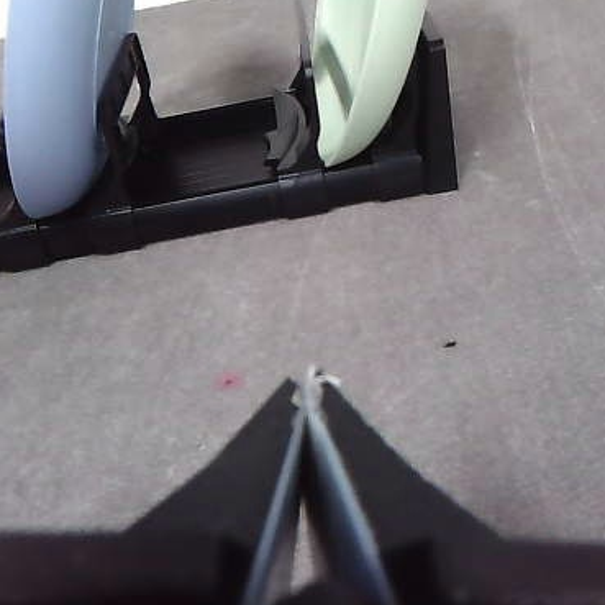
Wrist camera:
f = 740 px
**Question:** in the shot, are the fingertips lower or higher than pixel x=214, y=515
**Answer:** Higher

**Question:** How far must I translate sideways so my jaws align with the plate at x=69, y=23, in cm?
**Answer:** 9.8 centimeters to the left

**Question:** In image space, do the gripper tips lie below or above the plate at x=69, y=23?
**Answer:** Below

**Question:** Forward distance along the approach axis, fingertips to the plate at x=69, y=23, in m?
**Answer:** About 0.196 meters

